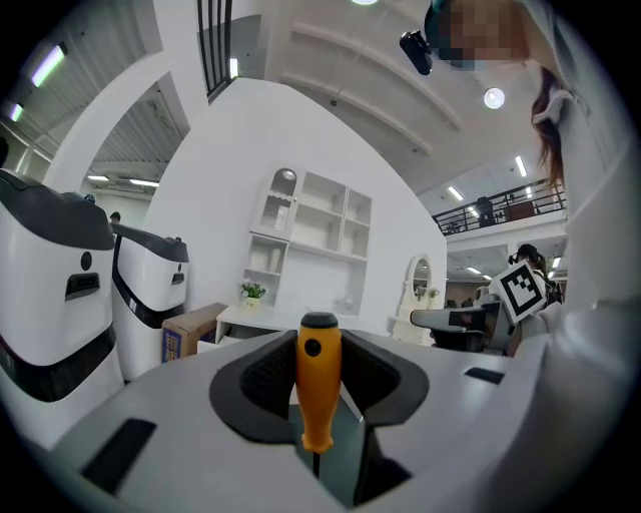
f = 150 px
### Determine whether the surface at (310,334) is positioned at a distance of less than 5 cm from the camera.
no

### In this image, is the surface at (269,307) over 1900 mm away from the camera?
no

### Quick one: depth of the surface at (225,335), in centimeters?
about 72.9 cm

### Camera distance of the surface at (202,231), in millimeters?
about 1091 mm

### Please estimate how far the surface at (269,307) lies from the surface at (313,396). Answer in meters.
about 1.044 m

